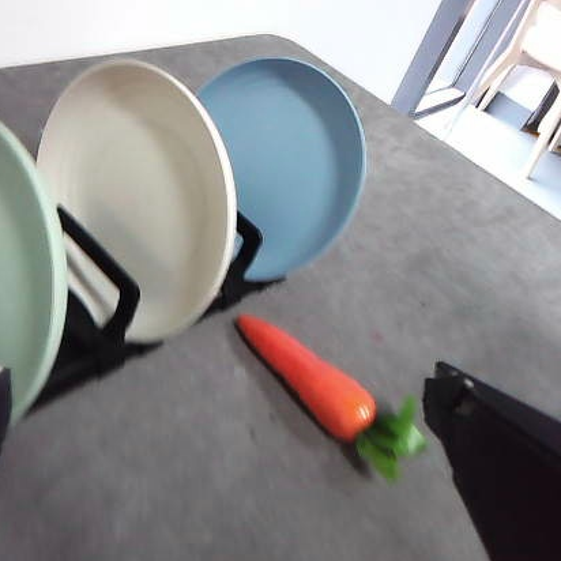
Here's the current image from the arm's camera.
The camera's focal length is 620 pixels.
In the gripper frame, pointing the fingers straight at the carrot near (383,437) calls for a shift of 0.12 metres to the right and 0.22 metres down.
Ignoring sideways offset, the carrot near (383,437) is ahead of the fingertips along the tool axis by 0.28 metres.
